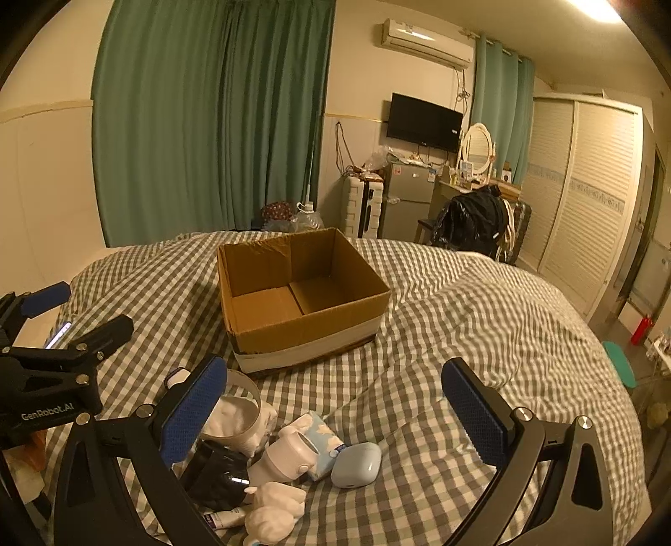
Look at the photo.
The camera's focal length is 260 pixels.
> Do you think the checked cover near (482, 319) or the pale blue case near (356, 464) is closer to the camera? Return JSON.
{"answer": "pale blue case"}
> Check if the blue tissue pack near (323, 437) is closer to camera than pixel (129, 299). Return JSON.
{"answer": true}
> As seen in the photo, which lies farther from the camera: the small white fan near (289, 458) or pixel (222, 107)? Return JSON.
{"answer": "pixel (222, 107)"}
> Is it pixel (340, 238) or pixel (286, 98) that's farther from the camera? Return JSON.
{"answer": "pixel (286, 98)"}
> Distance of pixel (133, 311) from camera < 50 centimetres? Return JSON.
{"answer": true}
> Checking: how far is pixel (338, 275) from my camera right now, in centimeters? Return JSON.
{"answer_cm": 48.6}
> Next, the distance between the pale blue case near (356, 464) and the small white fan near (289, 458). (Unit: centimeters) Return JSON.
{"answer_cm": 6.1}
